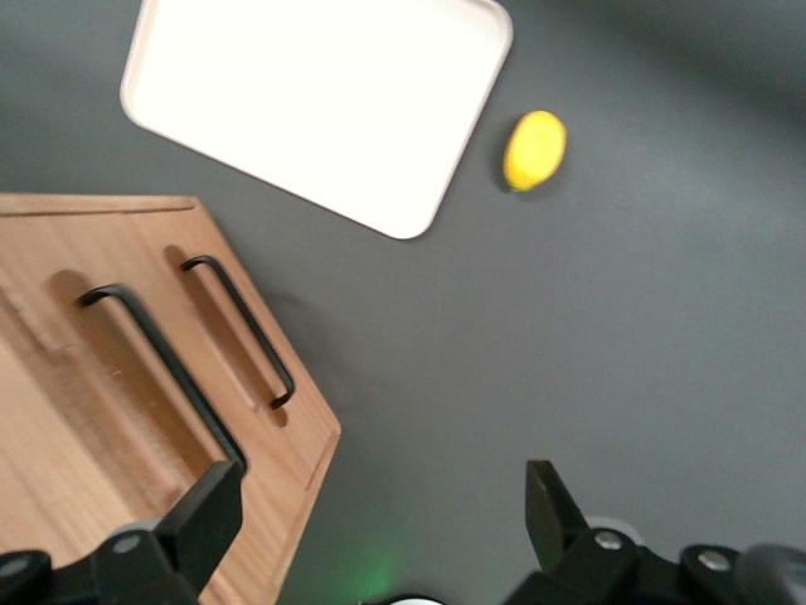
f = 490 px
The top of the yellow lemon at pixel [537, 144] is 1.7 in above the table.
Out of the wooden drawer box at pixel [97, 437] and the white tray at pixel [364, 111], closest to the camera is the wooden drawer box.
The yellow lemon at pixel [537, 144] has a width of 2.3 in.
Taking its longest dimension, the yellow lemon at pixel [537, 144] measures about 3.3 in.
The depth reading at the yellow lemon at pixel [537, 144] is 19.7 in.
